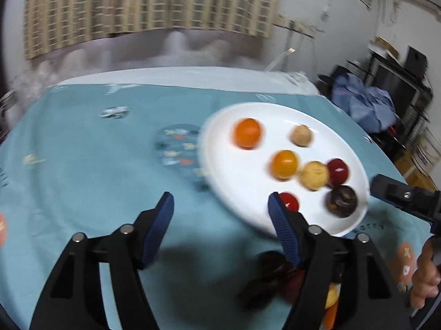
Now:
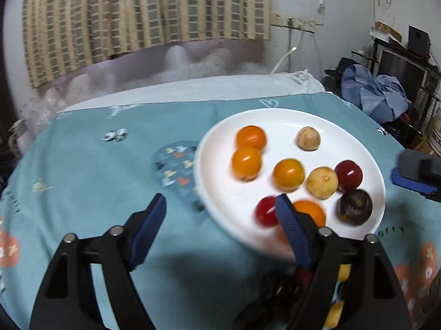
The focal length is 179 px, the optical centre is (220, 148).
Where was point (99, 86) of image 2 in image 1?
[93, 63]
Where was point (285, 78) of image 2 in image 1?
[282, 77]
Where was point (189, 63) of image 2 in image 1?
[186, 50]
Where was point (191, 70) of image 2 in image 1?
[187, 57]
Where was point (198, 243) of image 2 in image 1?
[200, 222]
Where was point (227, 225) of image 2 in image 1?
[233, 204]
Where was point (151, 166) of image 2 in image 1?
[151, 145]
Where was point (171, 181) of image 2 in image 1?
[173, 161]
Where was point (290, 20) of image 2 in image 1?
[292, 22]
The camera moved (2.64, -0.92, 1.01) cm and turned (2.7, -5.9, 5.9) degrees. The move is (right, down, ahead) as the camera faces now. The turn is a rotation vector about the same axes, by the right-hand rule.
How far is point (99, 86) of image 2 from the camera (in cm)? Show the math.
Same point in image 1: (93, 63)
Lens distortion: too large to triangulate
Depth by eye ≈ 80.9 cm
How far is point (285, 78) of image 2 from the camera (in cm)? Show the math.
Same point in image 1: (282, 77)
Lens distortion: too large to triangulate
Depth by eye ≈ 49.9 cm
